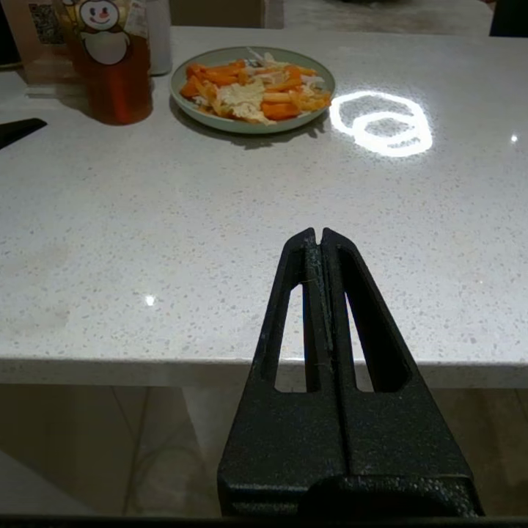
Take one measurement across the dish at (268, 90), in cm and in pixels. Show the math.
Real span ≈ 20.0 cm
Opposite edges: (170, 90), (334, 90)
Span in pixels = 334 - 170 = 164 px
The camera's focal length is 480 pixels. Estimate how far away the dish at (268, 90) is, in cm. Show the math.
Distance from the camera = focal length · real span / span in pixels = 480 · 20.0 / 164 = 58.5 cm
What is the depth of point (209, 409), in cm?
124.1
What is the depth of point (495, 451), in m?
1.188
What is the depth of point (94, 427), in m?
0.792
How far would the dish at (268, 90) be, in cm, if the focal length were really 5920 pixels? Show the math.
Distance from the camera = focal length · real span / span in pixels = 5920 · 20.0 / 164 = 722.0 cm
